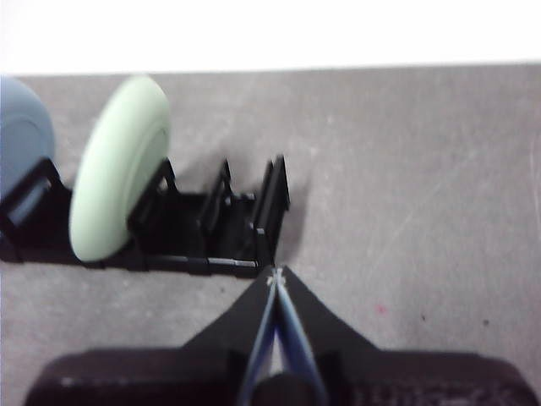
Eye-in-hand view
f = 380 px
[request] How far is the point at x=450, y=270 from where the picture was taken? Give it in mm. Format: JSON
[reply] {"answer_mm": 383}
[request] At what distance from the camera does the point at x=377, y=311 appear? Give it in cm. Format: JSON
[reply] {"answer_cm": 35.9}
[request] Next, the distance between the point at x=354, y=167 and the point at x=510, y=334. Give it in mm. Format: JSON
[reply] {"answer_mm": 266}
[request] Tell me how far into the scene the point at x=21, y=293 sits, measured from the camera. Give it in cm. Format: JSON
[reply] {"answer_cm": 42.1}
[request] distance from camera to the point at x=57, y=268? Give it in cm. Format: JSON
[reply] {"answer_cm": 44.2}
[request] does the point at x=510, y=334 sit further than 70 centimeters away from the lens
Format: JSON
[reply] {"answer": false}
